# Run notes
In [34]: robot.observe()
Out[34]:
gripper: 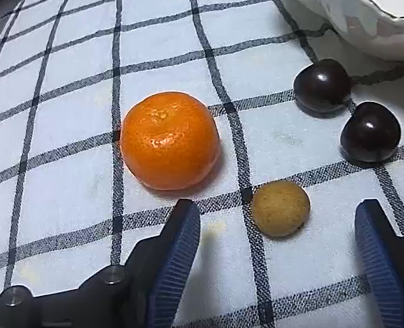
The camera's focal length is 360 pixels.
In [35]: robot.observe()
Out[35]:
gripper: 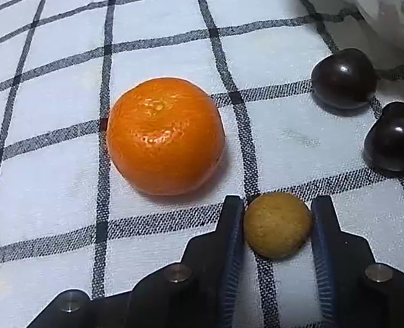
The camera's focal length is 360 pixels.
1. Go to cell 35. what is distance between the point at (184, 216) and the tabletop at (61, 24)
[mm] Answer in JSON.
{"value_mm": 162}
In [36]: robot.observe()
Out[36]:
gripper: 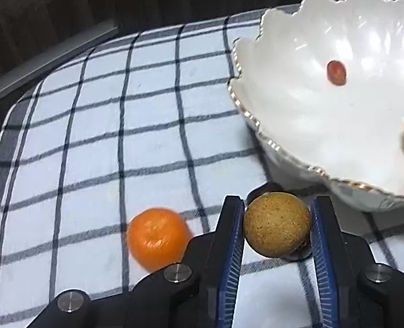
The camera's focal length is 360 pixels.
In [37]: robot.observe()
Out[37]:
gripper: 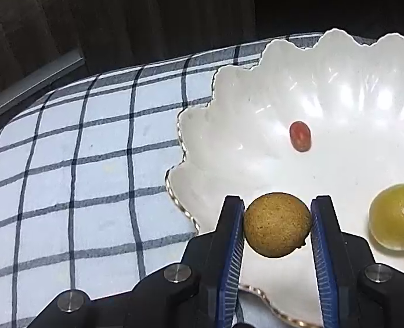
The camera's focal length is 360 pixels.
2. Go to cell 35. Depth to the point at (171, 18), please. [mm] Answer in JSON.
{"value_mm": 199}
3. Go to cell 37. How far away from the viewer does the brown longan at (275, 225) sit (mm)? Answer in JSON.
{"value_mm": 107}
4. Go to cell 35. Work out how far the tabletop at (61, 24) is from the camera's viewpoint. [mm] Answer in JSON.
{"value_mm": 213}
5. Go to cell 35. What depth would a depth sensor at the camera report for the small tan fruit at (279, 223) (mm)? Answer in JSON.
{"value_mm": 108}
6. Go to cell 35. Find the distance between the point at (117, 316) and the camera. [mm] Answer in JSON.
{"value_mm": 77}
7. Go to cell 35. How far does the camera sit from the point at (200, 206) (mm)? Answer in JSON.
{"value_mm": 136}
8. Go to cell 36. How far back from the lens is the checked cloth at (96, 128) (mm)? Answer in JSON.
{"value_mm": 351}
